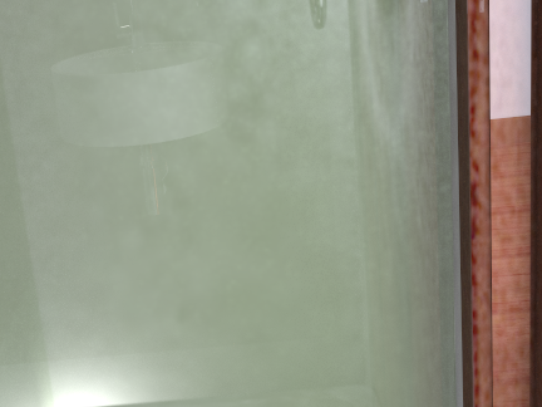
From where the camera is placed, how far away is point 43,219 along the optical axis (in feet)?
4.68

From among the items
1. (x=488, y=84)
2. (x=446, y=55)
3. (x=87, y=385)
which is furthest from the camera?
(x=87, y=385)

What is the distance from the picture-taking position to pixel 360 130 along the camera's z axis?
1423 millimetres

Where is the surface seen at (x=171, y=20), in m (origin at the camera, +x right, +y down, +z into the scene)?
(-0.12, -0.22, 1.37)

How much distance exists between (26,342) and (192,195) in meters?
0.31

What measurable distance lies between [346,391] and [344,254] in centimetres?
20

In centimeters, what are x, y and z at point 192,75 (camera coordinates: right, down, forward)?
(-10, -16, 139)

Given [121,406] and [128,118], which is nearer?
[128,118]

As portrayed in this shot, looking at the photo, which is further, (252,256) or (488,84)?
(252,256)

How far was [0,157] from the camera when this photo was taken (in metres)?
1.40

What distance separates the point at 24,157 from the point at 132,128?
0.14m

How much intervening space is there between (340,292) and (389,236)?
0.10 m

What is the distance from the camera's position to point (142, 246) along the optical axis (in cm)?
145

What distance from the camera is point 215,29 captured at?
1.37 meters

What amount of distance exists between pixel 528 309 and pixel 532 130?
223 millimetres

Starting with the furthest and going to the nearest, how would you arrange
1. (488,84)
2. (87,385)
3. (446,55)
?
(87,385), (446,55), (488,84)

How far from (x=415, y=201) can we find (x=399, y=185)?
3 cm

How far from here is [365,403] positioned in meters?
1.53

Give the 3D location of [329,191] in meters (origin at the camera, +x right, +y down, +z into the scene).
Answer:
(0.07, -0.01, 1.44)

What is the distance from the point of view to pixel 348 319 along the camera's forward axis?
150 cm

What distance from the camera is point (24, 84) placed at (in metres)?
1.38

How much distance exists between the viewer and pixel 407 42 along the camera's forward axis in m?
1.40

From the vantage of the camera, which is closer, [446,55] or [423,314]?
[446,55]
